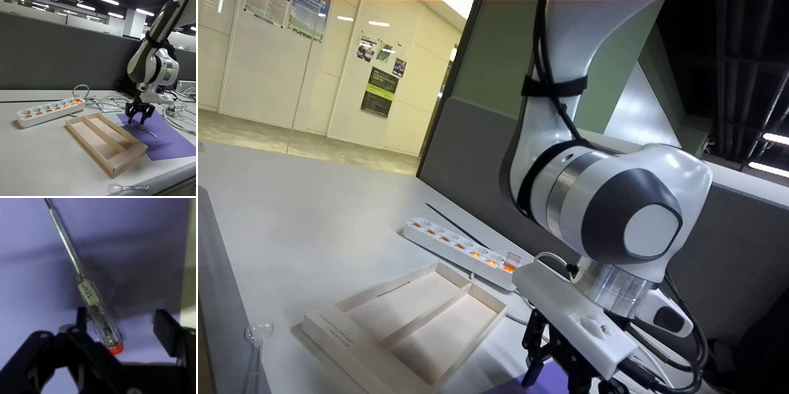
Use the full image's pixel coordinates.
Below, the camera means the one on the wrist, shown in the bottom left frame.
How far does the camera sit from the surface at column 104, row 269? 16.6 centimeters
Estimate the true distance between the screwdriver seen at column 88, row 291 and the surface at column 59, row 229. 5.2 centimeters
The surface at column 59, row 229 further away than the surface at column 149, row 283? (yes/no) no
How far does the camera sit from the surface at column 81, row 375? 10.3 centimeters
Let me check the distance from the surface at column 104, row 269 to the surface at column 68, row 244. 3.5 centimeters
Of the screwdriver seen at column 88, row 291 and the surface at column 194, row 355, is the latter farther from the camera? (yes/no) no
